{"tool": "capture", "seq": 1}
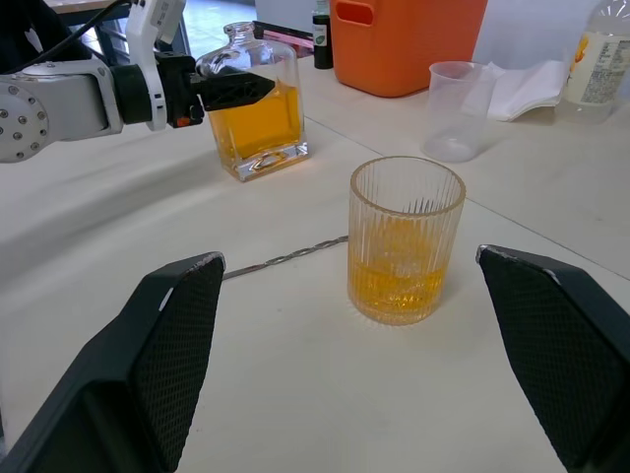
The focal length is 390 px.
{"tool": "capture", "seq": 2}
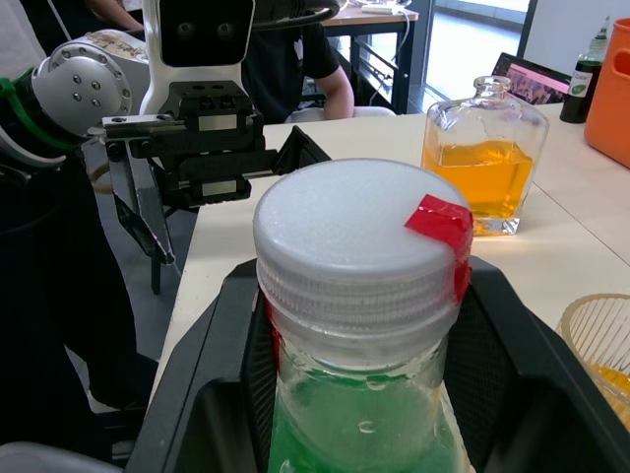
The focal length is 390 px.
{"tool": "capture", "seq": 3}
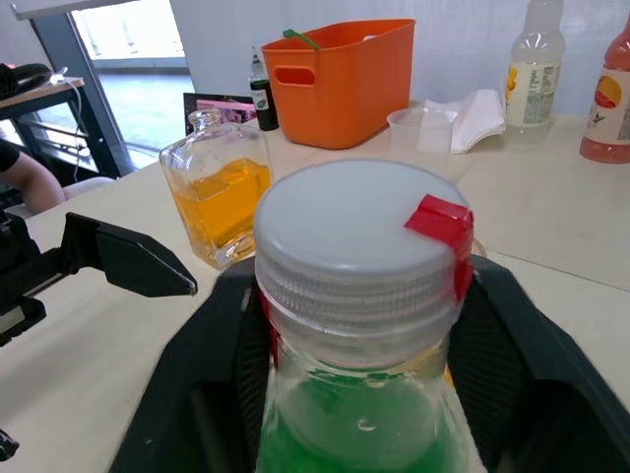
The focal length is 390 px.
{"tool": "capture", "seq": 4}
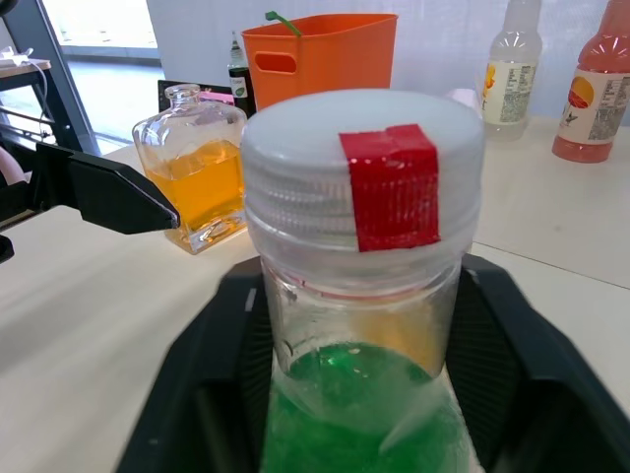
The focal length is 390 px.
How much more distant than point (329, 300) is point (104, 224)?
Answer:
9 centimeters
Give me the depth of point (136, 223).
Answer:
15 centimeters
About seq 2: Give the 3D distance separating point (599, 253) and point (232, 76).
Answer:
36 centimeters
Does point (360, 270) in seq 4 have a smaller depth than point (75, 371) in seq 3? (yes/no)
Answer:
yes
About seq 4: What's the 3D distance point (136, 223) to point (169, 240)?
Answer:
25 centimeters
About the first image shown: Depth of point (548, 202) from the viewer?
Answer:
37 centimeters
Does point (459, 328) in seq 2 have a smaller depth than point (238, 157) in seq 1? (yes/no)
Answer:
yes
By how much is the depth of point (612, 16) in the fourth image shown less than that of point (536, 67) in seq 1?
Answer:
18 centimeters
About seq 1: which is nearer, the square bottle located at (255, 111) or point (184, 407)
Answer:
point (184, 407)
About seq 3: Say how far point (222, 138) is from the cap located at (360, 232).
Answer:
32 centimeters
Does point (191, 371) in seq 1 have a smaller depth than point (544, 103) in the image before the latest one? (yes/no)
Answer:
yes
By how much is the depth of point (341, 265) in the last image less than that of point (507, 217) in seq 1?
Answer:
30 centimeters
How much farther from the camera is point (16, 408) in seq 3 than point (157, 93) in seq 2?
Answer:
8 centimeters
